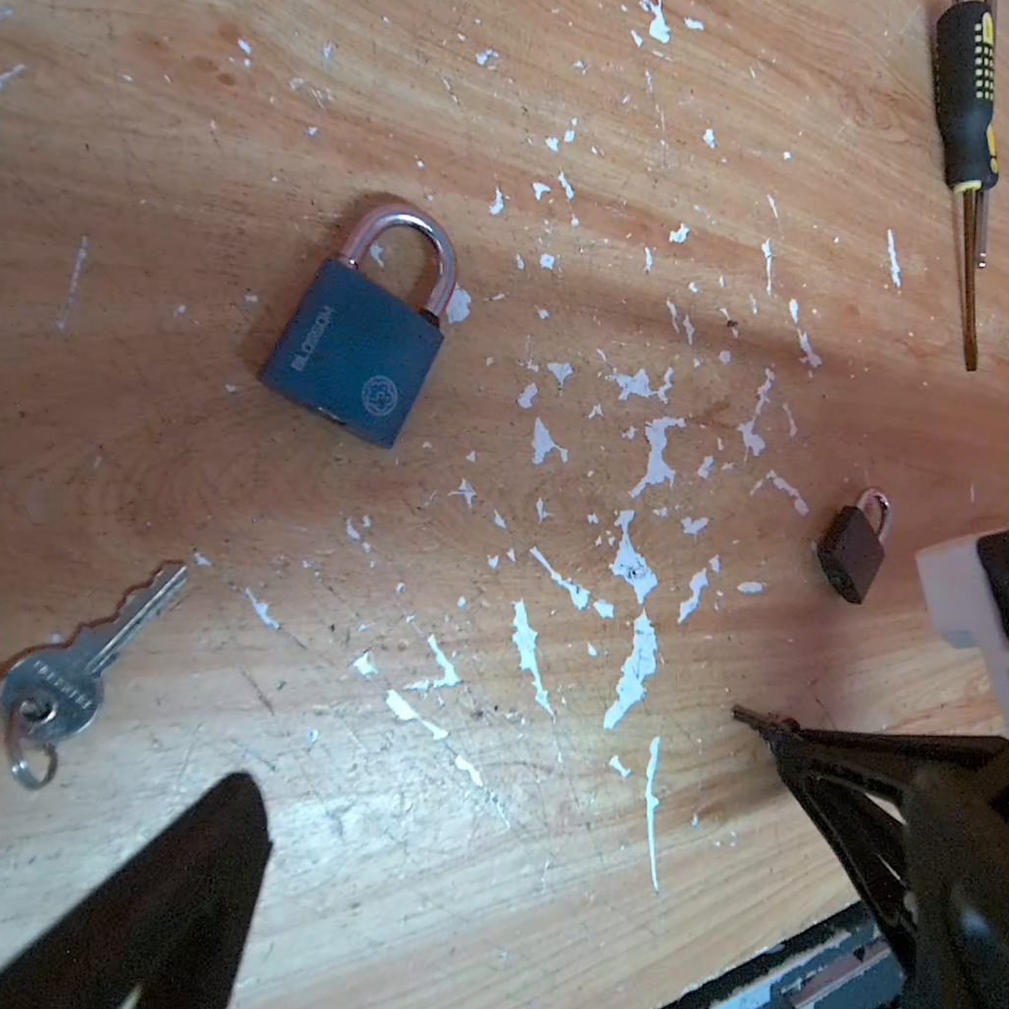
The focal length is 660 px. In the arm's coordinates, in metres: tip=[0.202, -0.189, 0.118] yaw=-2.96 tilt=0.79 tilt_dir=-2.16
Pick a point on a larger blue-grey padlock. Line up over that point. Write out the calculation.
Larger blue-grey padlock: pixel (352, 355)
Where the gripper would land: (347, 651)
Offset right in the picture ~ -0.005 m
Offset up in the picture ~ 0.075 m
Picture right, in the arm's axes = (cos(yaw), sin(yaw)) = (cos(-2.96), sin(-2.96)) = (-0.984, -0.181)
Picture up, in the arm's axes = (-sin(yaw), cos(yaw)) = (0.181, -0.984)
Move = offset right * picture right + offset up * picture up = -0.005 * (-0.984, -0.181) + 0.075 * (0.181, -0.984) = (0.018, -0.073) m
New position = tip + move = (0.202, -0.189) + (0.018, -0.073) = (0.220, -0.262) m
Distance to move = sqrt(0.018**2 + (-0.073)**2) = 0.075 m
Lined up before moving (within 0.02 m)? 0.075 >= 0.02, so no
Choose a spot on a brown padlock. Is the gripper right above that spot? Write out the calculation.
Brown padlock: pixel (855, 547)
Where the gripper would land: (347, 651)
Offset right in the picture ~ 0.223 m
Offset up in the picture ~ 0.015 m
Picture right, in the arm's axes = (cos(yaw), sin(yaw)) = (cos(-2.96), sin(-2.96)) = (-0.984, -0.181)
Picture up, in the arm's axes = (-sin(yaw), cos(yaw)) = (0.181, -0.984)
Move = offset right * picture right + offset up * picture up = 0.223 * (-0.984, -0.181) + 0.015 * (0.181, -0.984) = (-0.217, -0.055) m
New position = tip + move = (0.202, -0.189) + (-0.217, -0.055) = (-0.015, -0.244) m
Distance to move = sqrt((-0.217)**2 + (-0.055)**2) = 0.224 m
Lined up (within 0.02 m)? 0.224 >= 0.02, so no
